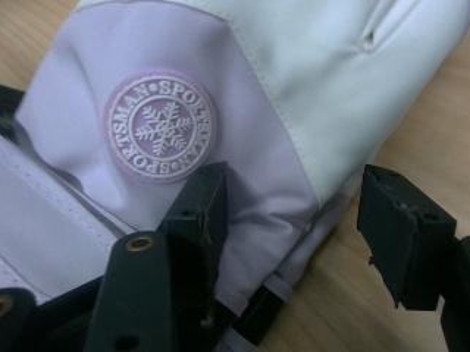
Width across the round snowflake badge, please. Report lengths in cm.

Roughly 2.9 centimeters

